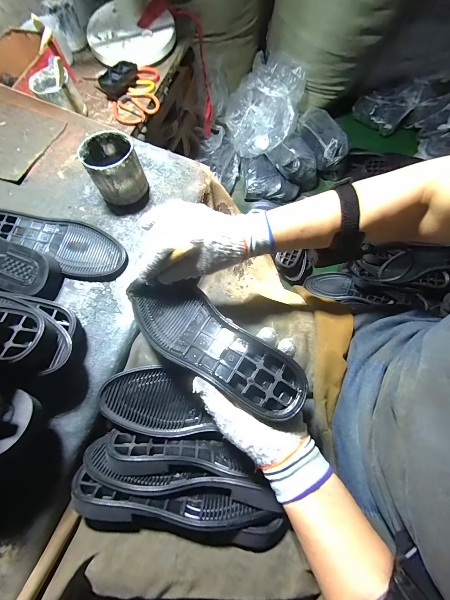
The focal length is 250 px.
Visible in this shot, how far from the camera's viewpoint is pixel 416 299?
835mm

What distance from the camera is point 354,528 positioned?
0.777ft

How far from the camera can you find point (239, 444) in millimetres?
267

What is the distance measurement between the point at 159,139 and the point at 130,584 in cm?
104.1

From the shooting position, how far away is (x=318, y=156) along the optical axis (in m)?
1.095

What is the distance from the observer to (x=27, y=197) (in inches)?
19.32

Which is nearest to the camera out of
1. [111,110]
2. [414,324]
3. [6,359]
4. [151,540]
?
[6,359]

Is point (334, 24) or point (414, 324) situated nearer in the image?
point (414, 324)

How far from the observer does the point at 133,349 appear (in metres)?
0.391

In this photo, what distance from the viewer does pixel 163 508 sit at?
0.303m

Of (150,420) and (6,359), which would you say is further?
(150,420)

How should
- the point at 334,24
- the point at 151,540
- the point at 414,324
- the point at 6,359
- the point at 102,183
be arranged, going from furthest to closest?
the point at 334,24 > the point at 102,183 > the point at 414,324 > the point at 151,540 > the point at 6,359

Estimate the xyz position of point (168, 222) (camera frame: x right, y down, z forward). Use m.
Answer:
(-0.077, -0.106, 0.340)

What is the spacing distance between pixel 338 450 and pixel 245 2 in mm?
1577

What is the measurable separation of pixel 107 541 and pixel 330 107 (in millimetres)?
1696

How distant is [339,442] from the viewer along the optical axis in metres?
0.338

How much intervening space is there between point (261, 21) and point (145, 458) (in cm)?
165.3

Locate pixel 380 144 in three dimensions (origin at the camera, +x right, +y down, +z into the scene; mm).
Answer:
(804, -804, 1285)

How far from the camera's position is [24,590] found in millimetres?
283

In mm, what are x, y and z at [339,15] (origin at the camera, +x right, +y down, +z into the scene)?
(397, -985, 860)

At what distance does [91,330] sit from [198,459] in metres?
0.248

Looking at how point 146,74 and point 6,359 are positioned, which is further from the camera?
point 146,74

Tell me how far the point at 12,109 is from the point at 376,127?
4.916ft
